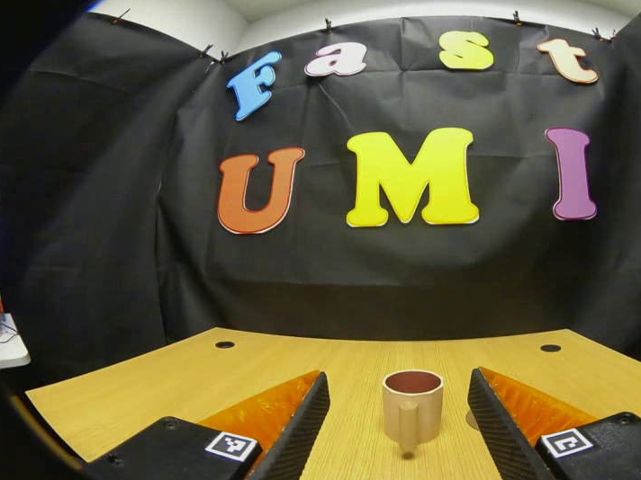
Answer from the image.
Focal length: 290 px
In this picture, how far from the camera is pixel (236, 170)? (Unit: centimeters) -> 86.4
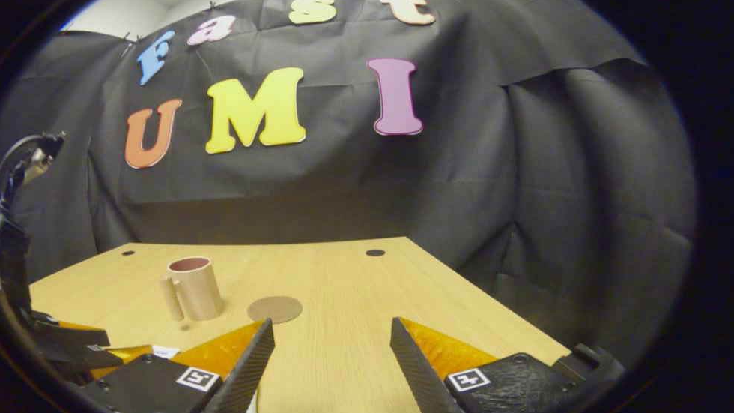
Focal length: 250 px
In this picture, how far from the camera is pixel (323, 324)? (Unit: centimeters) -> 28.6
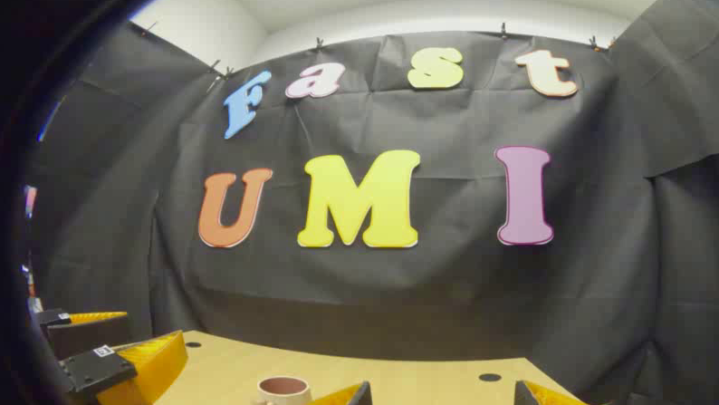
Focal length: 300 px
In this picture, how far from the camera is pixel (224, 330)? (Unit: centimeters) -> 84.7
